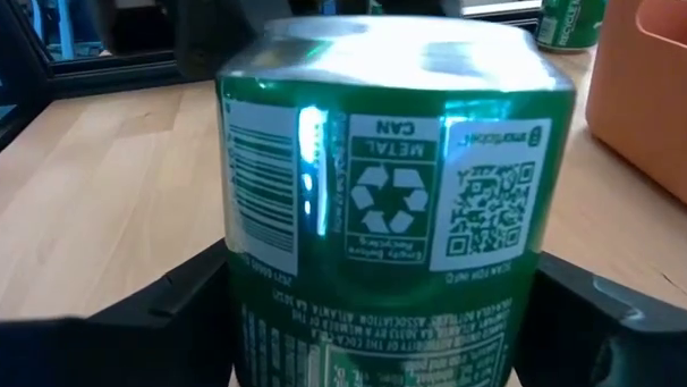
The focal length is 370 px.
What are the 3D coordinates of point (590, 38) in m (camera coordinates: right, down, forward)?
(0.264, -0.166, 0.397)

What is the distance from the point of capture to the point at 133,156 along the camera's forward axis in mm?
272

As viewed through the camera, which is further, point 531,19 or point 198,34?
point 531,19

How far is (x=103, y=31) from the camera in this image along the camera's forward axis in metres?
0.122

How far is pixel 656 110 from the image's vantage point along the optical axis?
20.4cm

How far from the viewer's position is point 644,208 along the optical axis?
20.6 centimetres

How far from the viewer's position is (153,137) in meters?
0.293

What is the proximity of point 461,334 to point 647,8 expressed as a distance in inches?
9.07

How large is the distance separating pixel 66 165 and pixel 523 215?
31.1 cm

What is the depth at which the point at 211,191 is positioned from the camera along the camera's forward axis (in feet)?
0.767

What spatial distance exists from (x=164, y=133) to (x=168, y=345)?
27.1 cm

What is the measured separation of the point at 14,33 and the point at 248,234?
428 millimetres

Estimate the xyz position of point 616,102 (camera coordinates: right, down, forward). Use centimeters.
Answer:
(16.9, -5.6, 23.0)

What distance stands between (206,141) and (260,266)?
0.796ft

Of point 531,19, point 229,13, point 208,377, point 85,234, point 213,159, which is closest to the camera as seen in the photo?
point 208,377

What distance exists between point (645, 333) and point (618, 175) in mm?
211

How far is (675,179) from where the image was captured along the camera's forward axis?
0.204m

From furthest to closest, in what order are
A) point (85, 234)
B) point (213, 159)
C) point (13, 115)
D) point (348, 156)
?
point (13, 115)
point (213, 159)
point (85, 234)
point (348, 156)

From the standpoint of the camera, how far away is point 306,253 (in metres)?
0.060

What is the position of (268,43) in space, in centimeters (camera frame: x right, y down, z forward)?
(-1.3, -2.6, 6.4)

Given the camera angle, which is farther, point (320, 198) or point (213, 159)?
point (213, 159)

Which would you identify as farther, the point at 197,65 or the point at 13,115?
the point at 13,115

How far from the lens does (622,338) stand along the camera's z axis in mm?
63
